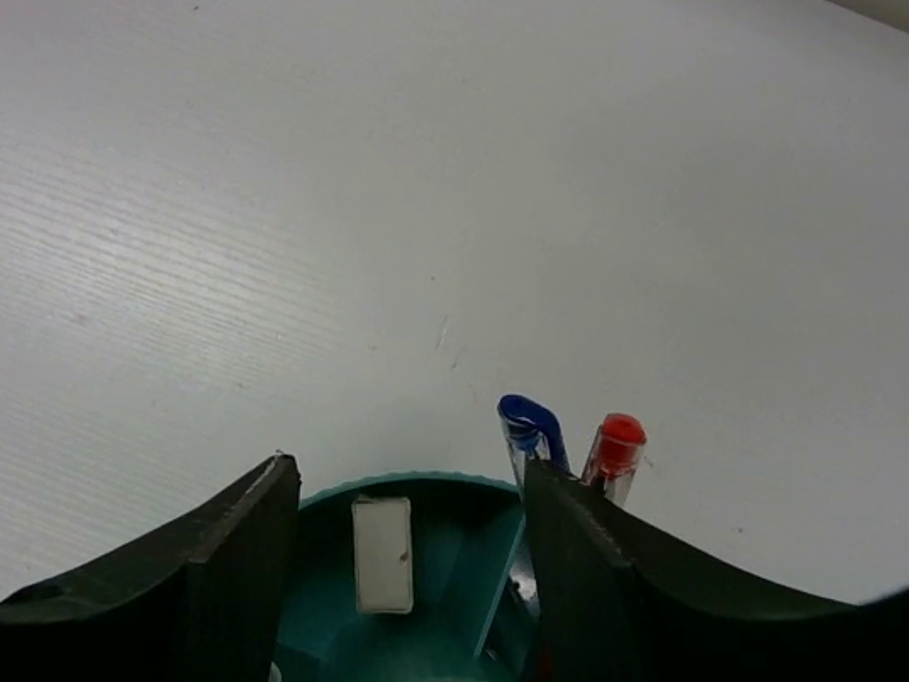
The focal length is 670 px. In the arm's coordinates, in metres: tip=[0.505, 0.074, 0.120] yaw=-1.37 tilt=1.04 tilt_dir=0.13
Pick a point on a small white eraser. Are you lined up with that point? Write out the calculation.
Small white eraser: pixel (382, 521)
Where the gripper would land if lowered vertically: (398, 476)
Offset right in the picture ≈ -0.004 m
Offset up in the picture ≈ -0.011 m
Picture right, in the arm's axes = (cos(yaw), sin(yaw)) = (cos(-1.37), sin(-1.37)) = (0.199, -0.980)
Picture up, in the arm's axes = (-sin(yaw), cos(yaw)) = (0.980, 0.199)
Move = offset right × picture right + offset up × picture up = -0.004 × (0.199, -0.980) + (-0.011) × (0.980, 0.199) = (-0.012, 0.002) m
Target = tip + move = (0.505, 0.074) + (-0.012, 0.002) = (0.493, 0.076) m
Length of the move = √((-0.012)² + 0.002²) = 0.012 m
Lined up (within 0.02 m)? 0.012 < 0.02, so yes
